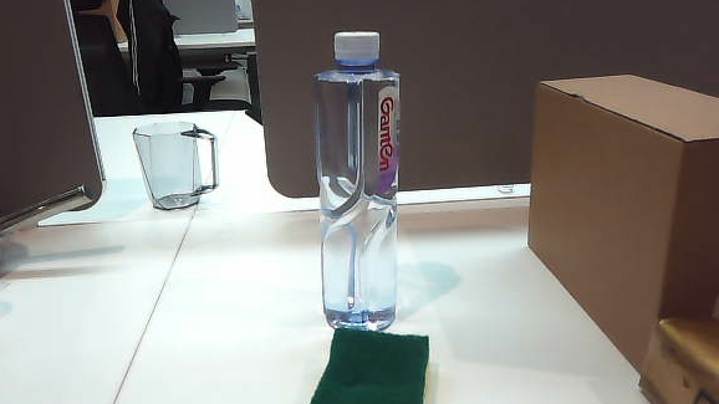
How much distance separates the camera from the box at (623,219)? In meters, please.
0.402 m.
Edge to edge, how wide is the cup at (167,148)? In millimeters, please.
97 mm.
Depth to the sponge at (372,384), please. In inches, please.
14.5 in.
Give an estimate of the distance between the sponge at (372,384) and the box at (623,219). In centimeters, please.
21.3 cm.
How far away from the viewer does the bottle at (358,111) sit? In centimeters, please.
39.3 cm.
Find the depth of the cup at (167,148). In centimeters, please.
71.6 cm.
